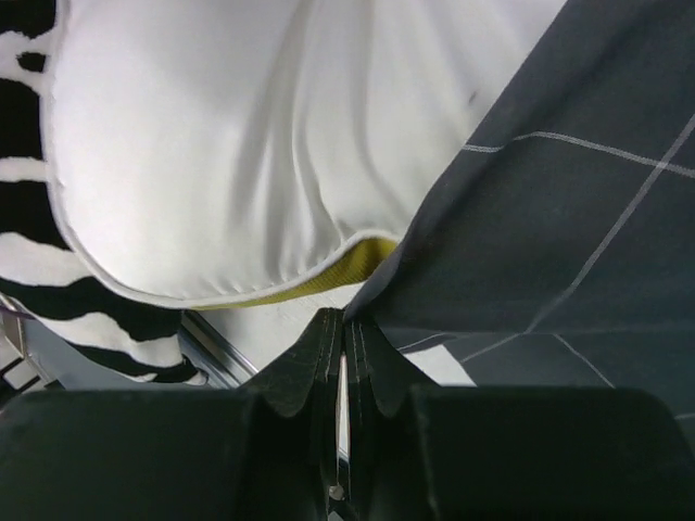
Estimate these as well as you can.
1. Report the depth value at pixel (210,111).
259 mm.
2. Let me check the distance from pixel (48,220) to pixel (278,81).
196 mm.
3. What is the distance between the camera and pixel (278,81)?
254 mm.
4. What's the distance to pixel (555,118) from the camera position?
179 mm.
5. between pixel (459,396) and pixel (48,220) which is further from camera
Pixel (48,220).
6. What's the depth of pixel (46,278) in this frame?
328 mm.
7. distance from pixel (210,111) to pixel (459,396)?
264 mm.
